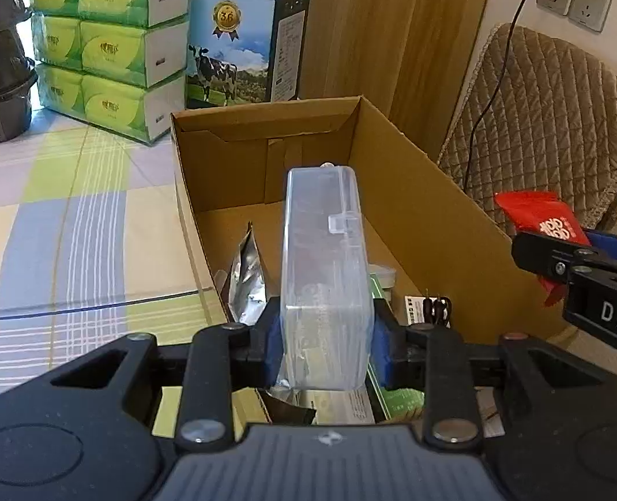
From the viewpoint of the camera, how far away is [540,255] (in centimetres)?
17.8

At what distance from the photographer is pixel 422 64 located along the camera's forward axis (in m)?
0.876

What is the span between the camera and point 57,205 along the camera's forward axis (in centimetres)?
46.6

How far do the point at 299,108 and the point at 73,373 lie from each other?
1.324ft

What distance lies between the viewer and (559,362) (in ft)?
0.259

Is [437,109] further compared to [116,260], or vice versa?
[437,109]

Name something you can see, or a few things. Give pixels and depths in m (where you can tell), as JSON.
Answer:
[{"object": "checked tablecloth", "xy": [21, 229], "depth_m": 0.428}, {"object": "open cardboard box", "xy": [429, 205], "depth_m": 0.393}, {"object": "green packet", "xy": [398, 399]}, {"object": "silver foil pouch", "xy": [245, 277], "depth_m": 0.329}, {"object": "red snack packet", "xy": [539, 219], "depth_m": 0.194}, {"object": "clear plastic case", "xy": [323, 263]}]

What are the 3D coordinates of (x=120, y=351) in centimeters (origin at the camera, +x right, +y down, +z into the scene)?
(-4.1, 2.3, 8.7)

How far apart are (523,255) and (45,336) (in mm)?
389

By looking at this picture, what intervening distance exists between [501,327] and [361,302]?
252 millimetres

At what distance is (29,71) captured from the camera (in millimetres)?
519

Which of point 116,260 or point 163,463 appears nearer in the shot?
point 163,463

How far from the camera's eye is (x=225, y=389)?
77 mm

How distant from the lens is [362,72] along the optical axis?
0.834 meters

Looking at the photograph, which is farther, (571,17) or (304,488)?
(571,17)

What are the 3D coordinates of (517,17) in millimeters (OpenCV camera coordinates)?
(449, -494, 749)

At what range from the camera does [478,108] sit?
83.4cm

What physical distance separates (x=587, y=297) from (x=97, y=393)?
151 mm
